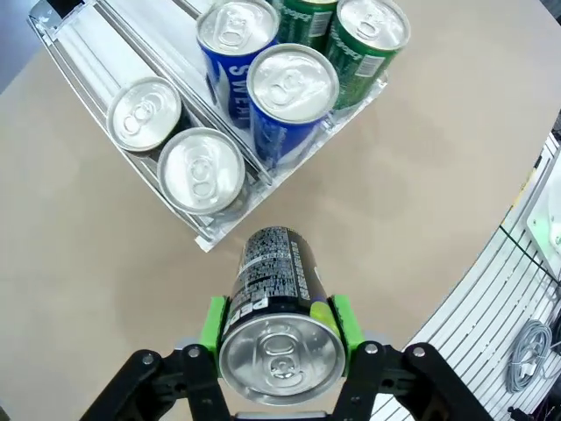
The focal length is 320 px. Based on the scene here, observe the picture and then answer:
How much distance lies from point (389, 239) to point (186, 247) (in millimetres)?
207

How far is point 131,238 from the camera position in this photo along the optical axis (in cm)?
29.8

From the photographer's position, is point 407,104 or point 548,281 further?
point 548,281

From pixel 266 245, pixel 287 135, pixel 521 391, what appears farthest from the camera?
pixel 521 391

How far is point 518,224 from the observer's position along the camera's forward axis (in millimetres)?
475

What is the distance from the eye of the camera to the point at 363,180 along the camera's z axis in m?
0.32

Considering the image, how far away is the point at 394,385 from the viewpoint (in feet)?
0.31

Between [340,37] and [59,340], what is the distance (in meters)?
0.41

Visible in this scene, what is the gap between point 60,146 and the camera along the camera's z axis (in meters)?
0.30

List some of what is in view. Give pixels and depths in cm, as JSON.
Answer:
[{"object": "black Pepsi can", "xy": [273, 281], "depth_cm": 13.1}, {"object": "dispenser", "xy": [124, 45], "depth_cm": 30.5}]

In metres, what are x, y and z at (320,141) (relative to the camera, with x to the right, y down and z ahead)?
(0.039, -0.072, 0.310)

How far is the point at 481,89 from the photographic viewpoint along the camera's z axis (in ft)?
1.11

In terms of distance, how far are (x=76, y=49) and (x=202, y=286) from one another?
0.33 meters

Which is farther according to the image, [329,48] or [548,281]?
[548,281]

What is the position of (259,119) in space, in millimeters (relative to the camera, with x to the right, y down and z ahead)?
(-14, -58, 188)

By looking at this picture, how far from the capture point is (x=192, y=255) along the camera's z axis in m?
0.30

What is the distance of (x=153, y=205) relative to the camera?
302 mm

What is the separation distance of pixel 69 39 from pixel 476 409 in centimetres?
49.9
